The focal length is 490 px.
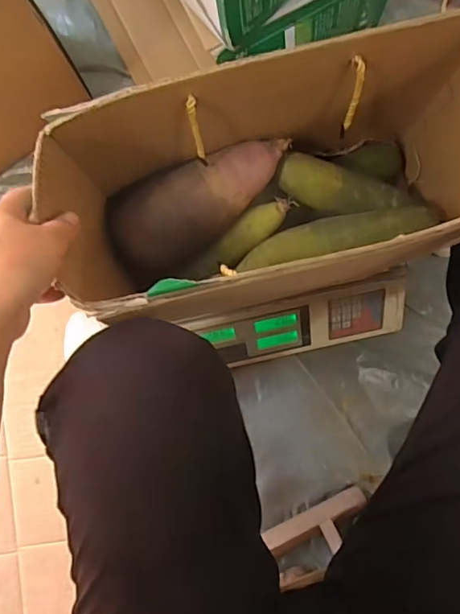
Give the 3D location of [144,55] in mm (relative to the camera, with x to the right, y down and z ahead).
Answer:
(-123, -363, 739)

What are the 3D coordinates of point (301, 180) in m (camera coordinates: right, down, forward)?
(0.074, -0.128, 0.507)

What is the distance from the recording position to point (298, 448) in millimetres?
699

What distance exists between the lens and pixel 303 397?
69.8 cm

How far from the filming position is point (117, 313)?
354 millimetres

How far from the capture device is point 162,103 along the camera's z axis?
38.5 centimetres

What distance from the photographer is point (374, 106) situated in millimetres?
496

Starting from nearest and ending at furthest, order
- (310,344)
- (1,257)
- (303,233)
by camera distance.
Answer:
(1,257) → (303,233) → (310,344)

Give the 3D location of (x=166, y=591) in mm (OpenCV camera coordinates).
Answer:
(-41, 184, 310)

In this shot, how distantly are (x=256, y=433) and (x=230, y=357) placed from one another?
0.123 meters

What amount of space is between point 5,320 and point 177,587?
0.203 meters

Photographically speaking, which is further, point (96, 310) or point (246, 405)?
point (246, 405)

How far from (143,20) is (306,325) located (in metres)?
0.509

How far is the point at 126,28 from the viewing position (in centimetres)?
74.6

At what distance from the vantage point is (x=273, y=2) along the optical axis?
55.4cm

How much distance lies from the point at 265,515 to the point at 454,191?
494 millimetres

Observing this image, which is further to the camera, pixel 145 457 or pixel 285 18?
pixel 285 18

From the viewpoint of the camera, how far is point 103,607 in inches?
11.94

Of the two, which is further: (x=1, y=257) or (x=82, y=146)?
(x=82, y=146)

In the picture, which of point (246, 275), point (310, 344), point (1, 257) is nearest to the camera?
point (1, 257)

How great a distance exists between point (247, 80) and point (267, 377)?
0.420 metres

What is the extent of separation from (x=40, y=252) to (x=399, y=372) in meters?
0.544

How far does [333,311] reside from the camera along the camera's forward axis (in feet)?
2.145
